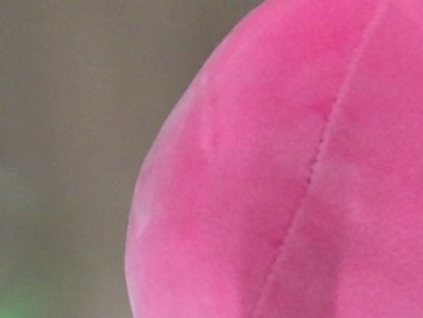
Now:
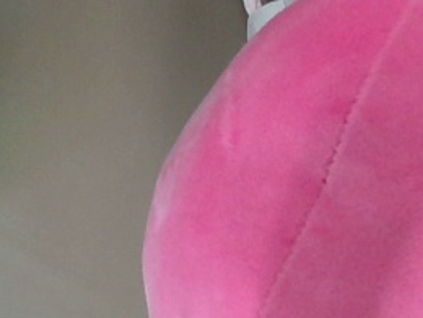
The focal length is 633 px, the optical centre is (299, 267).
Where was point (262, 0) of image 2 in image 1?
hidden
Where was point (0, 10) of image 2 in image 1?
[40, 209]
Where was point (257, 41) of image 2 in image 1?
moved
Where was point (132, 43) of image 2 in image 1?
hidden
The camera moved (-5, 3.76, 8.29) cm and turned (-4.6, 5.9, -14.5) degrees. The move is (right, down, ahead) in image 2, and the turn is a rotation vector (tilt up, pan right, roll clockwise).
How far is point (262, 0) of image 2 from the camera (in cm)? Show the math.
In image 1: hidden, so can't triangulate
Depth by eye ≈ 48.1 cm
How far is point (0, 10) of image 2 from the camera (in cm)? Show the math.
In image 1: (40, 209)
Lens distortion: small
Without the rotation = (40, 209) rotated by (4.6, -5.9, 14.5) degrees = (-12, 78)
Shift in y = 78 − 10 = 68 px
Pixels from centre = 78 − 267 = -189 px
Depth = (focal length × move down − pixels from centre × move ahead) / shift = (633 × 3.76 − (-189) × 8.29) / 68 = (2380.08 − (-1566.81)) / 68 = 3946.89 / 68 = 58.0 cm
